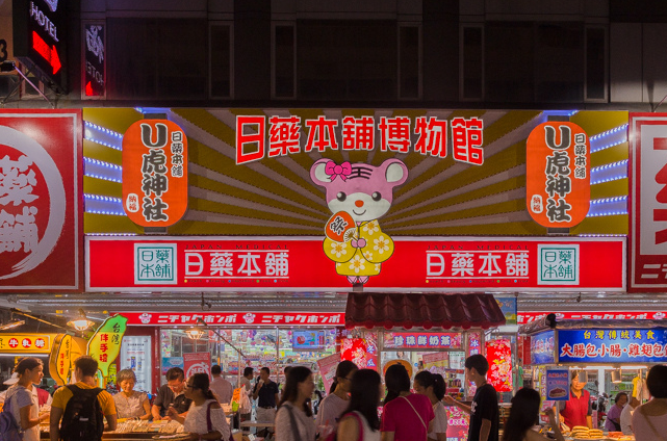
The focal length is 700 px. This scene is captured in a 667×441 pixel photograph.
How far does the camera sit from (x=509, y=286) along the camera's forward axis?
41.6 ft

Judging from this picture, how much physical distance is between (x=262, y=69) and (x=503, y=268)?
315 inches

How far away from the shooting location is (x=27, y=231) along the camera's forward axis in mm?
12409

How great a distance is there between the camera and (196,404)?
7.20 meters

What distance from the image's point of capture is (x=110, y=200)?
12.8 metres

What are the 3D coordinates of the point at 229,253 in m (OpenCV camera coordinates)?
(-1.90, 0.61, 12.73)

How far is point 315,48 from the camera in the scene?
1739 cm

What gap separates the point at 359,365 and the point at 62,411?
4702 mm

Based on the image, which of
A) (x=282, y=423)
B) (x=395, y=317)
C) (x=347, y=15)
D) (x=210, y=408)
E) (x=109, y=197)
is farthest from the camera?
(x=347, y=15)

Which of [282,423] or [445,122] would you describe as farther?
[445,122]

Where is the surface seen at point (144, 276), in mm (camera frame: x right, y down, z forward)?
(-3438, 1016, 12626)

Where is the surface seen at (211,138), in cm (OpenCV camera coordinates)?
(-227, -152, 1313)

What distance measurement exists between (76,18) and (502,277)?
460 inches

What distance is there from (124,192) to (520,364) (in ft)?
31.5

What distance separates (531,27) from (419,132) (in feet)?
21.0

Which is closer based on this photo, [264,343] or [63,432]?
[63,432]

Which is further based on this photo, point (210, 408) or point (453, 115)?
point (453, 115)

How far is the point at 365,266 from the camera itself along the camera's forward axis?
12.6 metres

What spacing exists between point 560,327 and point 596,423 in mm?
3505

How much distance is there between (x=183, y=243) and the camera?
1269cm

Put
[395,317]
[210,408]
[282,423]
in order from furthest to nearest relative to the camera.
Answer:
[395,317], [210,408], [282,423]

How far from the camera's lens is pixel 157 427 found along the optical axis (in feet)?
30.1

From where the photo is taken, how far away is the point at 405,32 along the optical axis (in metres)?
17.4
